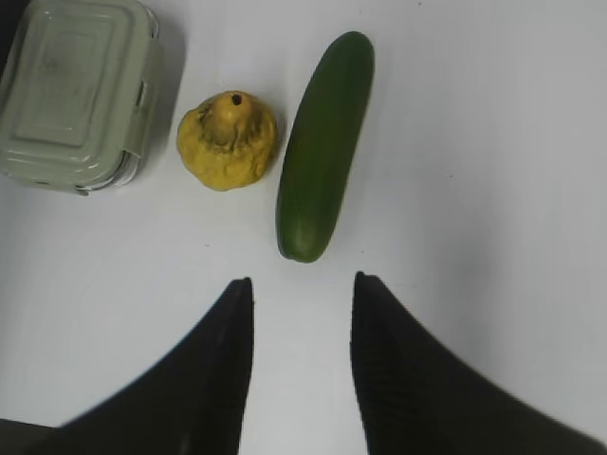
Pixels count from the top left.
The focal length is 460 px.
The gripper's remaining advance to be level with the cucumber is 20.7 cm.
The off-center distance of the pear from the gripper centerline is 4.2 cm to the left.
The lateral correction needed for the cucumber is to the right.
Only counting the approach direction, the pear is forward of the fingertip plane by 18.8 cm.
